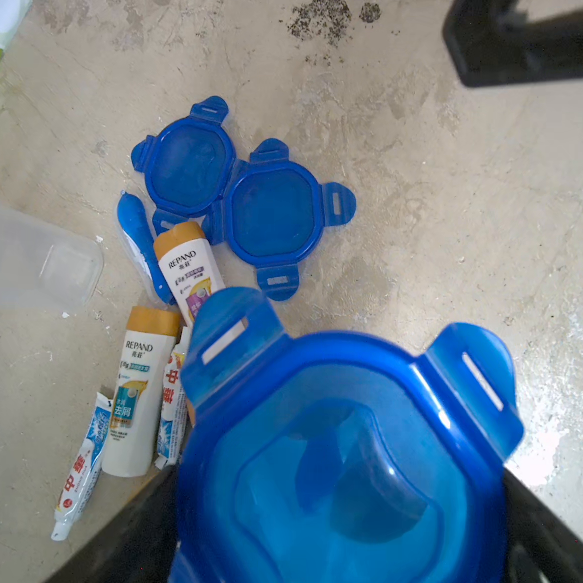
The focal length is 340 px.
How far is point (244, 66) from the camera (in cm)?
30.8
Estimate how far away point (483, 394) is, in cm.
8.6
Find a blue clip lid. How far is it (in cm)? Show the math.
Pixel: (182, 159)
Opposite edges: (145, 182), (232, 144)
Size in pixels = √((232 - 145)² + (182 - 144)²) = 95 px
Physical size ≈ 8.6 cm
Depth = focal length × physical size / size in pixels = 340 × 8.6 / 95 = 30.8 cm
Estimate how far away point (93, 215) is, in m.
0.32
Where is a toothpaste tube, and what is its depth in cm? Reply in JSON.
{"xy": [85, 470], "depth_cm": 26.7}
